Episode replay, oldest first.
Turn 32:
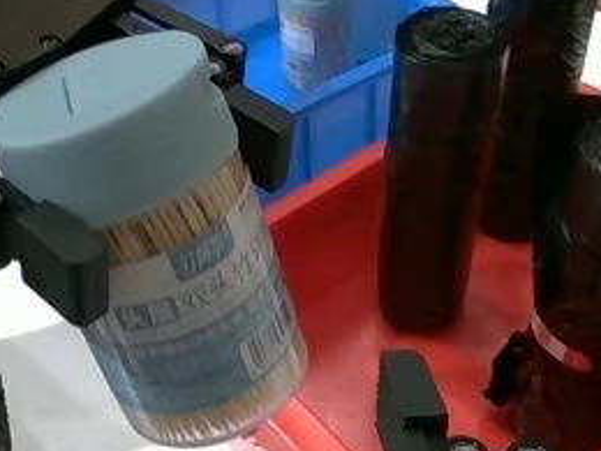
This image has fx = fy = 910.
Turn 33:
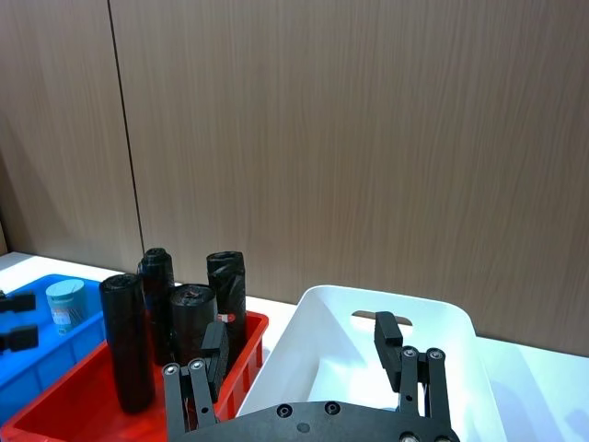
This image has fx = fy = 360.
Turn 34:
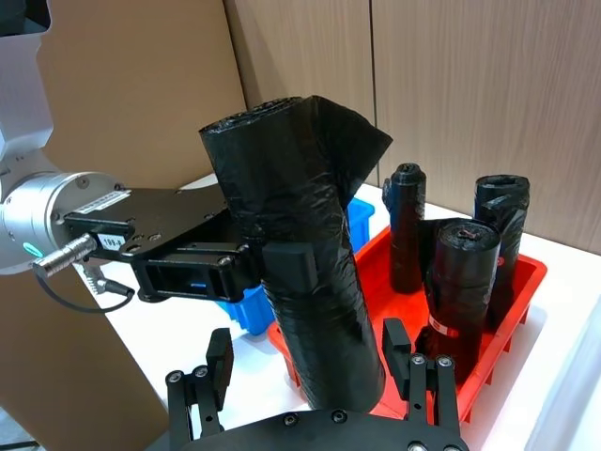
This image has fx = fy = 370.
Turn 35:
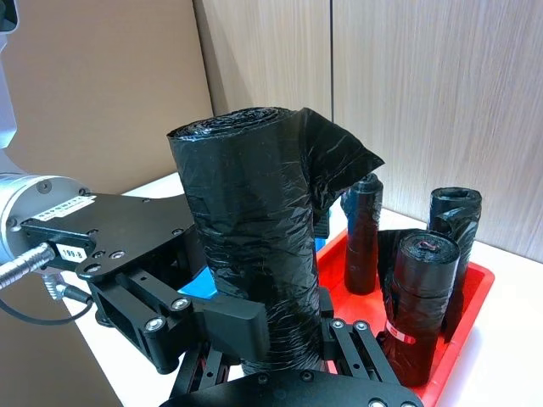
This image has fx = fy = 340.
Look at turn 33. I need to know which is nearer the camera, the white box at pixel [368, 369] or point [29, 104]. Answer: The white box at pixel [368, 369]
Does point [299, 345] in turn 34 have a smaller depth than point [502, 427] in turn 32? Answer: Yes
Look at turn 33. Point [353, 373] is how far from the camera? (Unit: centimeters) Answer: 48.4 centimetres
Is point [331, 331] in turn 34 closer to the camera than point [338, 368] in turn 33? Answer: Yes
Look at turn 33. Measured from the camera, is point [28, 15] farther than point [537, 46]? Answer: Yes
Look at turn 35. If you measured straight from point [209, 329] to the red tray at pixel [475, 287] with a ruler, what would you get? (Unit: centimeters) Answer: 36.3 centimetres
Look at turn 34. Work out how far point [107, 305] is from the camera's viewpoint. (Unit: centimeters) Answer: 53.5 centimetres
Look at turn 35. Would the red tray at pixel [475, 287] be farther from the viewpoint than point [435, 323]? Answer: Yes
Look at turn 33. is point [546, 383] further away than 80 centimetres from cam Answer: No
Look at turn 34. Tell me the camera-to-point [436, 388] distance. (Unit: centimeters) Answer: 13.8 centimetres
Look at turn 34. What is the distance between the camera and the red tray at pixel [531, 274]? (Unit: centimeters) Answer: 37.9 centimetres
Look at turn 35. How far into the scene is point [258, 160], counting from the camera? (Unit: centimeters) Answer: 10.3 centimetres
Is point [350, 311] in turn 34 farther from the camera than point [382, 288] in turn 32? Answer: No
